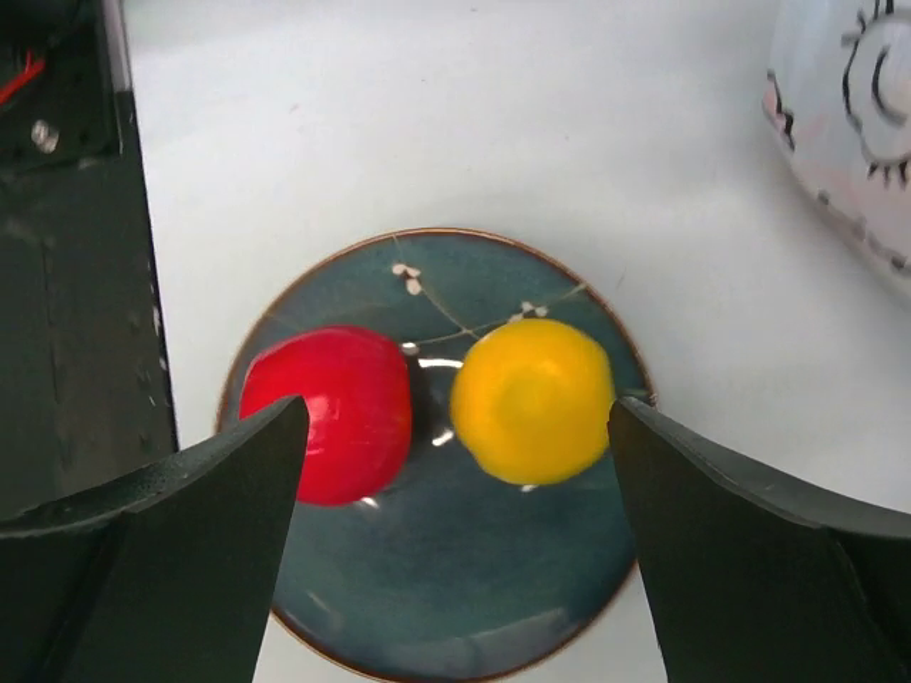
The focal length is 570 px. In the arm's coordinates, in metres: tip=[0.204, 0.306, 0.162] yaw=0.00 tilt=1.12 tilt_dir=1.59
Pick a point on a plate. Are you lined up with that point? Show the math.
Plate: at (460, 575)
Going straight down, the gripper lands at: (463, 425)
Offset right in the picture ≈ -0.003 m
Offset up in the picture ≈ -0.069 m
Picture right, in the arm's axes = (cos(yaw), sin(yaw)) = (cos(0.00), sin(0.00)) = (1.000, 0.000)
Picture up, in the arm's axes = (-sin(yaw), cos(yaw)) = (0.000, 1.000)
Move = offset right × picture right + offset up × picture up = -0.003 × (1.000, 0.000) + (-0.069) × (0.000, 1.000) = (-0.003, -0.069) m
Goal = tip + move = (0.204, 0.306) + (-0.003, -0.069) = (0.201, 0.237) m
Distance to move = √((-0.003)² + (-0.069)²) = 0.069 m
Lined up (within 0.02 m)? 0.069 ≥ 0.02, so no
